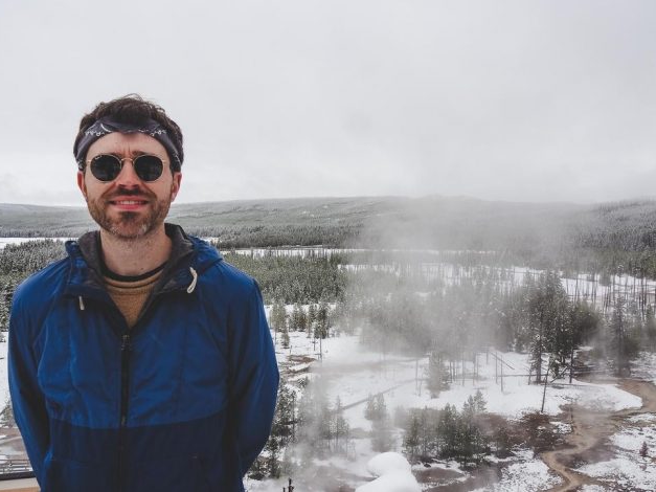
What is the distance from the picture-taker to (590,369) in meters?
56.6

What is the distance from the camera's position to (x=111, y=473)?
220 cm

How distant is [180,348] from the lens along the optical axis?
2245mm

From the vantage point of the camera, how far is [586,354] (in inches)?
2419

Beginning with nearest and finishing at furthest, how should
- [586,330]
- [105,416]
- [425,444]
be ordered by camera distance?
[105,416], [425,444], [586,330]

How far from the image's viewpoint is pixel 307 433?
1590 inches

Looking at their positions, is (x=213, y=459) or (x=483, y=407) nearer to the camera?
(x=213, y=459)

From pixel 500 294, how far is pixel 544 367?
71.1ft

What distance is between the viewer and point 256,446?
8.44 ft

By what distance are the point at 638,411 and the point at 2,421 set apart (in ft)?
177

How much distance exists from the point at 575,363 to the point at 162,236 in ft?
213

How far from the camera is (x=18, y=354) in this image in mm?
2426

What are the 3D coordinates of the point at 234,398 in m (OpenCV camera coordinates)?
(-0.45, 0.75, 2.46)

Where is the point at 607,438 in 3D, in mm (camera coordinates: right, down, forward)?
(23099, 15889, 40463)

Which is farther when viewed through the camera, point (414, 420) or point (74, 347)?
point (414, 420)

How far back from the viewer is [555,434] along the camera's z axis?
41.2m

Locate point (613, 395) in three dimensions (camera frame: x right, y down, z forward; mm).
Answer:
(28359, 14819, 48566)

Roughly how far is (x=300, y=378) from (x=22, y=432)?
49.4 m

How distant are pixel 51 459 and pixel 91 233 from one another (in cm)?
104

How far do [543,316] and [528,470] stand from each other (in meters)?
33.3

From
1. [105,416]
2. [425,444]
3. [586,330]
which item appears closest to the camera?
[105,416]

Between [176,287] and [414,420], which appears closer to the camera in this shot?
[176,287]

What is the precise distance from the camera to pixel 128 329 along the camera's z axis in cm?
228
